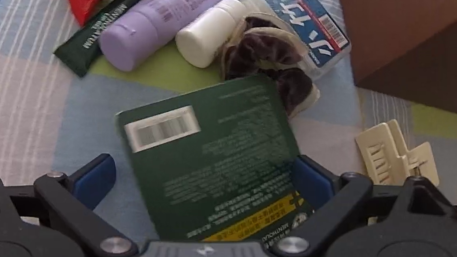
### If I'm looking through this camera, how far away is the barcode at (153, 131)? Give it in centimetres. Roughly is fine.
14 centimetres

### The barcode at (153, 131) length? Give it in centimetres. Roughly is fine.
3 centimetres

